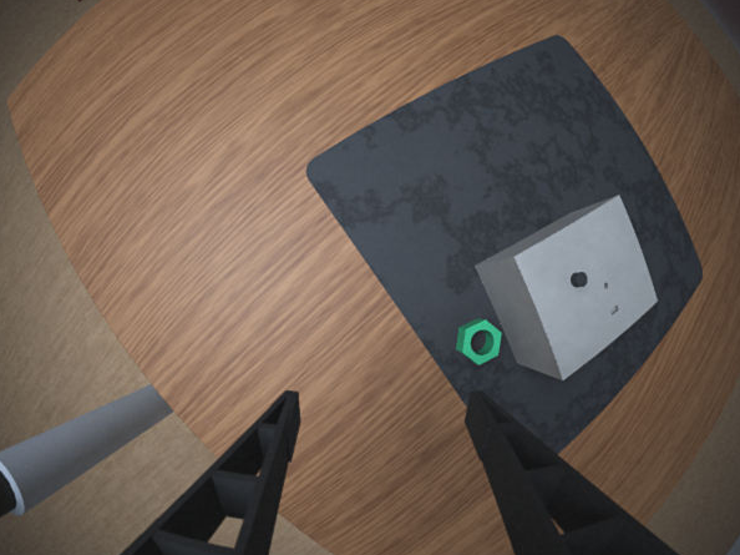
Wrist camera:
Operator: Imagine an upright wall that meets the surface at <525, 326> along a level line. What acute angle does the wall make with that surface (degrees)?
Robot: 0°.
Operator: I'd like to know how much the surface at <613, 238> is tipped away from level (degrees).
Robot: 0°.
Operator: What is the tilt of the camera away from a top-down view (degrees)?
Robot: 5°.
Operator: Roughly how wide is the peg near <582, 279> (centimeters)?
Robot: 1 cm.
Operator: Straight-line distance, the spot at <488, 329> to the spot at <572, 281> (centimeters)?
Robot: 8 cm.
